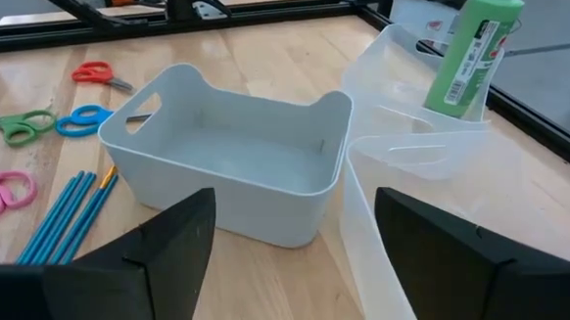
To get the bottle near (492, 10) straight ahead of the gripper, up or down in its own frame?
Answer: up
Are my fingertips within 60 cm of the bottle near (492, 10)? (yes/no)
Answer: yes
